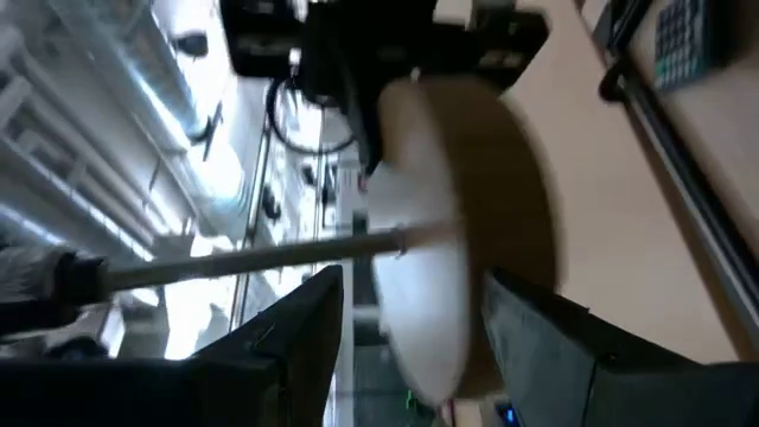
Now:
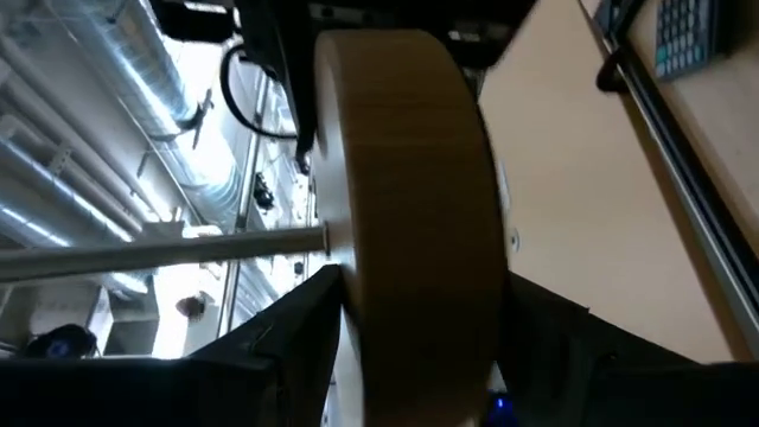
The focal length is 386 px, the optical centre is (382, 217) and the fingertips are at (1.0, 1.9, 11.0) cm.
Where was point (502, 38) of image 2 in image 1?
[519, 64]
